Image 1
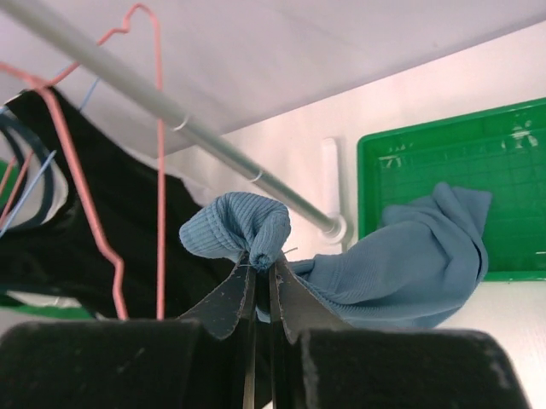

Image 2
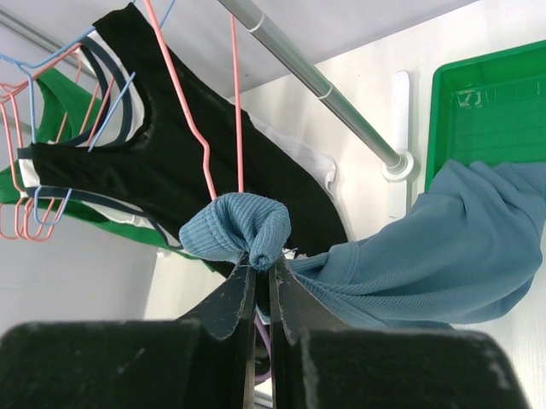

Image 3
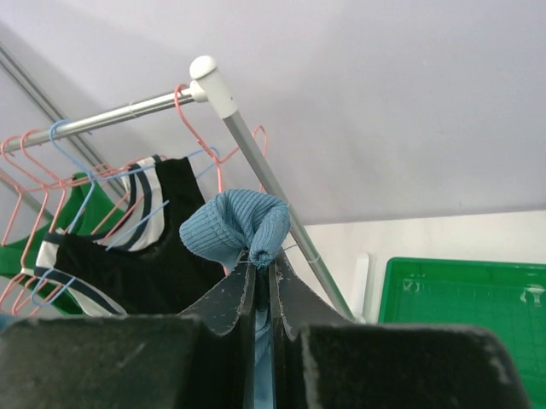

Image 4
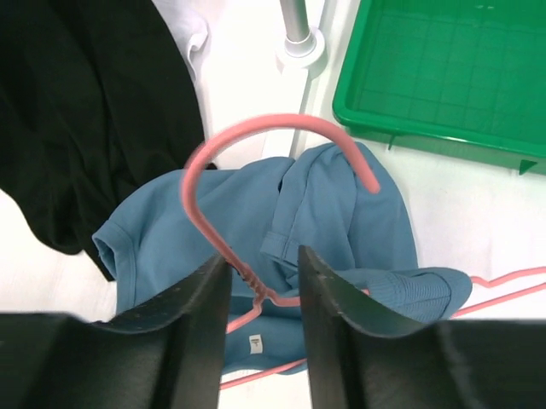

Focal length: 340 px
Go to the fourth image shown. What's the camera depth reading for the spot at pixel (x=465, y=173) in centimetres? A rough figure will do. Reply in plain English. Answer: Roughly 33 cm from the viewpoint.
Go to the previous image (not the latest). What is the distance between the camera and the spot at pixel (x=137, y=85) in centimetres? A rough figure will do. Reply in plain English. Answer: It's roughly 78 cm from the lens.
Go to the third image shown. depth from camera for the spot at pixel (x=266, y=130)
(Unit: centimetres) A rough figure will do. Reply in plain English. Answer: Its depth is about 77 cm.
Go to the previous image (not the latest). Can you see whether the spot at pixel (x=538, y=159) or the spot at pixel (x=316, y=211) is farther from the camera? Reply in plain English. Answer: I'd go with the spot at pixel (x=316, y=211).
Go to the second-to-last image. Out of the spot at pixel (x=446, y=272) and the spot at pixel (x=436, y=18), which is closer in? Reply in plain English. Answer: Pretty sure it's the spot at pixel (x=436, y=18).
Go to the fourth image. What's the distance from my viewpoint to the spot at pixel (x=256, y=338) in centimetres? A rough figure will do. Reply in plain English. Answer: Close to 29 cm.
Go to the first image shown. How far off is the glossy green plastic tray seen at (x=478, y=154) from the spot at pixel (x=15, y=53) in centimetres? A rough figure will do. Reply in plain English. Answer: It's about 85 cm.
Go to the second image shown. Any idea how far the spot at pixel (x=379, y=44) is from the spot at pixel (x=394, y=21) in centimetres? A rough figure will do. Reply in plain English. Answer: They're about 5 cm apart.
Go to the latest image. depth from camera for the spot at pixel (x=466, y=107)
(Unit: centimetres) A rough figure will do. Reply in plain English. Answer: Looks like 35 cm.
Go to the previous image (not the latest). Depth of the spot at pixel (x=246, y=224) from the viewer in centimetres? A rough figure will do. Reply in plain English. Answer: 13 cm or so.
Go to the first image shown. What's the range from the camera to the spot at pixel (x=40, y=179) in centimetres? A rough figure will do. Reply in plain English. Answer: I'd estimate 53 cm.
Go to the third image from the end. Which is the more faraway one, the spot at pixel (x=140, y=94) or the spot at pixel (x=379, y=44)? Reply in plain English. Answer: Farther: the spot at pixel (x=379, y=44)
